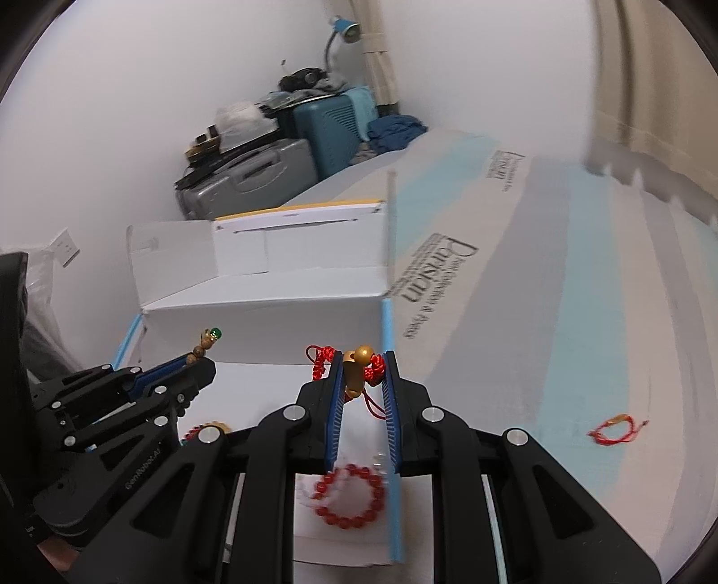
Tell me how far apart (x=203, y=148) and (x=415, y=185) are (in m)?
0.680

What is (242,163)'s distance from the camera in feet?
2.382

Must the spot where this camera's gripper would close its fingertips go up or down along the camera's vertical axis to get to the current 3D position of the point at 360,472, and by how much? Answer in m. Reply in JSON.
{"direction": "down", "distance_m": 0.154}

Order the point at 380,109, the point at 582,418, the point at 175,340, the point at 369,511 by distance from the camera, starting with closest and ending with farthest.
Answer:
the point at 369,511 → the point at 582,418 → the point at 175,340 → the point at 380,109

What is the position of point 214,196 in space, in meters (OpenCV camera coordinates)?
(-0.425, -0.267, 0.655)

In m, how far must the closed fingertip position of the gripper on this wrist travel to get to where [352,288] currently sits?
0.176

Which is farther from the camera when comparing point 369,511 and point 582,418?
point 582,418

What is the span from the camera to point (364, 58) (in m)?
0.843

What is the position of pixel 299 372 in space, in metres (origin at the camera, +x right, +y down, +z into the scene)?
(-0.091, 0.106, 0.352)

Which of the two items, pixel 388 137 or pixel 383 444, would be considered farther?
pixel 388 137

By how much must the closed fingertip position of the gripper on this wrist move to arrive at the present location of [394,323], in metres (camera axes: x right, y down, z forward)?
(0.038, 0.008, 0.266)

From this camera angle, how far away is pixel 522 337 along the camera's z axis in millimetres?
350

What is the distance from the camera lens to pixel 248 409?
0.314m

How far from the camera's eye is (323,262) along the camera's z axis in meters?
0.503

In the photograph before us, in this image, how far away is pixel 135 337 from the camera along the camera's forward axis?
0.274 m

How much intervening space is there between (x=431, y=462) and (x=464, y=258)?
47.7cm

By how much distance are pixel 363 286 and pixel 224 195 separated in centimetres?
60.8

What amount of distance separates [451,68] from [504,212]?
740mm

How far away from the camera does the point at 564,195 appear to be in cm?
63.4

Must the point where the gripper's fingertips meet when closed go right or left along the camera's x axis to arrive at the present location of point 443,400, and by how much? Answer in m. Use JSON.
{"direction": "right", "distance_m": 0.089}

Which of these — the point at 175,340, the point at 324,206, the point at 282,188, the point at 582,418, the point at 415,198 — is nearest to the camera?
the point at 582,418

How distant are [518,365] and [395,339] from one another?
175mm

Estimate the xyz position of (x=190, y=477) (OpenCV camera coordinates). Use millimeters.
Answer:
(-45, 47, 47)

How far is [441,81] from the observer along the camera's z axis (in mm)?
873

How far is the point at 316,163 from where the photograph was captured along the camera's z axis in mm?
927

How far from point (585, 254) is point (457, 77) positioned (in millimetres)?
873

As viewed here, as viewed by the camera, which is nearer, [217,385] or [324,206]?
[217,385]
